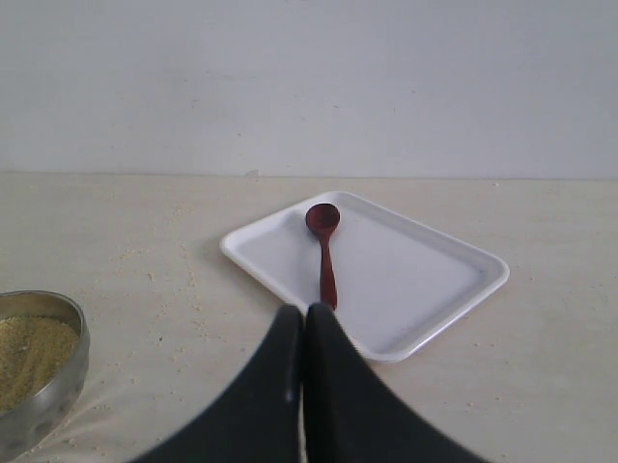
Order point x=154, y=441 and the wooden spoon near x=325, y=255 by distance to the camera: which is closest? point x=154, y=441
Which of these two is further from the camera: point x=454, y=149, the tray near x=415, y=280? point x=454, y=149
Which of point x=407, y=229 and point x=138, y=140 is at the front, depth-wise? point x=407, y=229
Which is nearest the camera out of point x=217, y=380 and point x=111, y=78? point x=217, y=380
